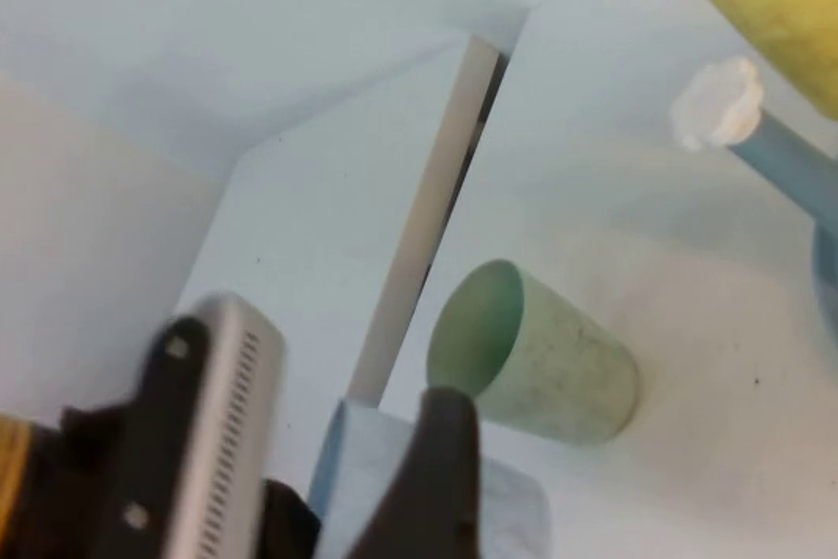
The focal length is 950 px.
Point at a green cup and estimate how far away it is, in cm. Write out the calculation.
Location: (542, 369)
Endpoints: (444, 309), (629, 415)
Size in pixels = sqrt((629 - 444)^2 + (415 - 309)^2) = 213 px
Actual size: about 9.2 cm
Depth = focal length * actual size / size in pixels = 950 * 9.2 / 213 = 41.0 cm
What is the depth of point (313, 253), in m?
0.743
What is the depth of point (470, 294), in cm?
42.8
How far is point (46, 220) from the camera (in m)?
1.013
